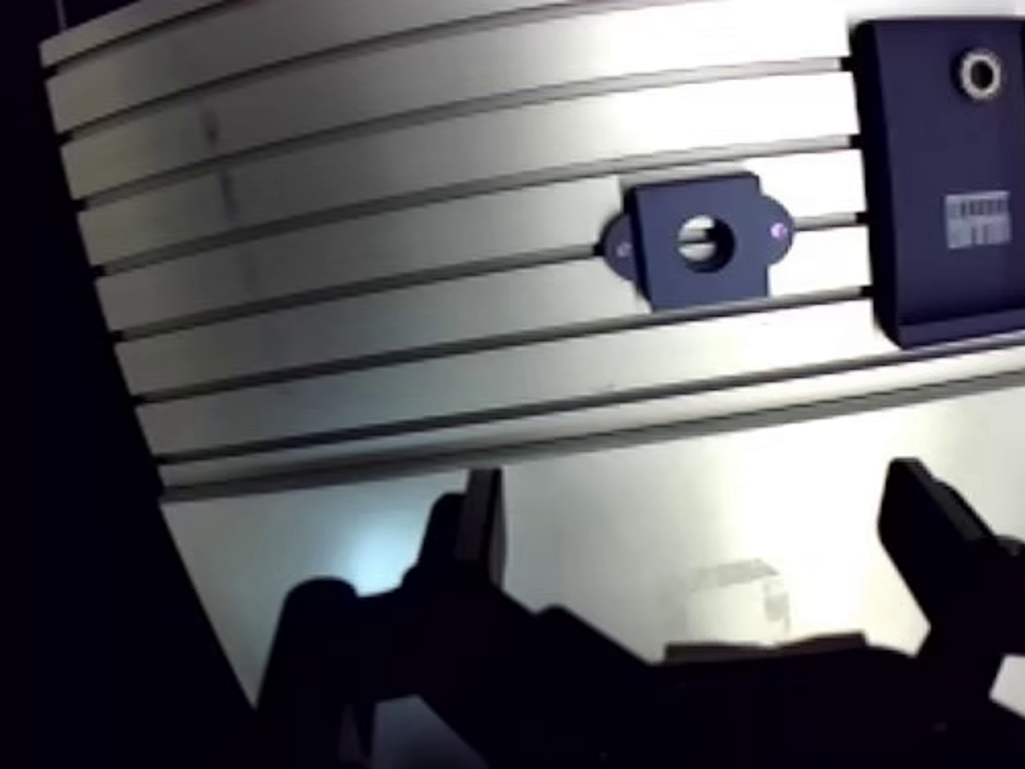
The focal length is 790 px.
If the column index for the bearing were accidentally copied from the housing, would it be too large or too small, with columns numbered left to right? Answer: too small
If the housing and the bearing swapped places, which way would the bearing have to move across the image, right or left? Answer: left
